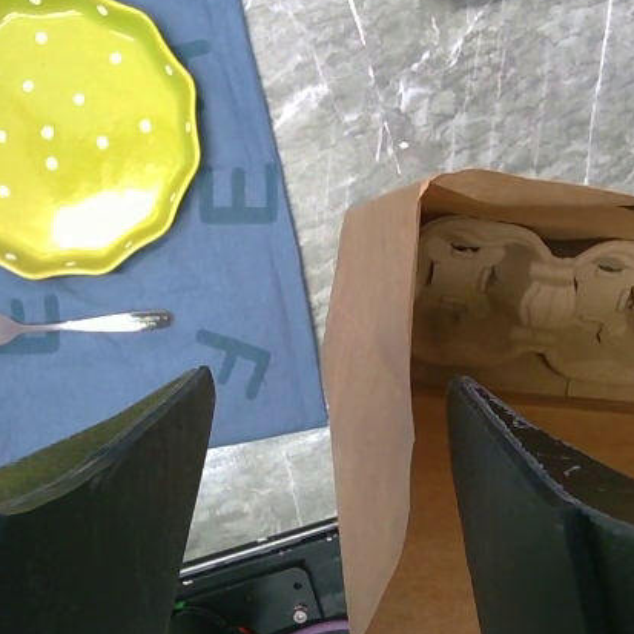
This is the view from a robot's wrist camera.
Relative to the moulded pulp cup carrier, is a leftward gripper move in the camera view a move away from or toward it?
away from
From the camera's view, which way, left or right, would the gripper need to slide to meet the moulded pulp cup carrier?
right
